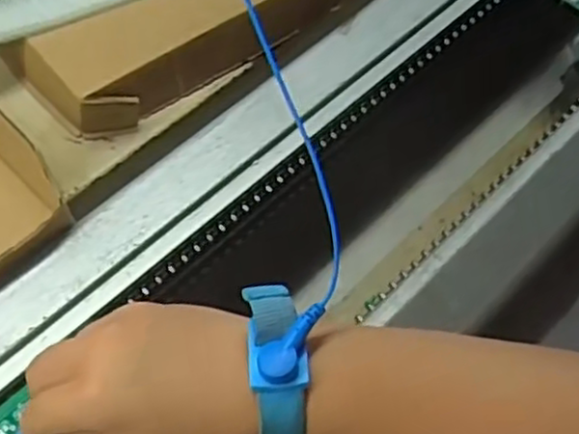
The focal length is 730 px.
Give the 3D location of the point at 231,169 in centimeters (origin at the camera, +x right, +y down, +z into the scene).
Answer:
(-3.2, -2.5, 41.6)

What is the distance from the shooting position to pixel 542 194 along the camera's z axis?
41.0 cm

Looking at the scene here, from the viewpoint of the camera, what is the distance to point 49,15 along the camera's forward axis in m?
0.439

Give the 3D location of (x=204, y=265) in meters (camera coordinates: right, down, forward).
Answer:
(-0.050, 0.030, 0.432)

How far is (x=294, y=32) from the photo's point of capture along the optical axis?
0.507m

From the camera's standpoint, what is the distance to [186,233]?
1.314 ft

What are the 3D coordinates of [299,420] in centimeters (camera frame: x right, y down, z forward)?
(0.4, 8.4, 29.1)

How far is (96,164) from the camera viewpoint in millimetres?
436

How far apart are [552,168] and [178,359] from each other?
0.251 meters

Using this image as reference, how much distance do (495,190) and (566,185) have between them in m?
0.039

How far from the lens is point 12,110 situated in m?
0.450

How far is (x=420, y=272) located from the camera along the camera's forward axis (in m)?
0.388

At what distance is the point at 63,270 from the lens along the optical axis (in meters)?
0.373

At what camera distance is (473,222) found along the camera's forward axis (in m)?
0.406
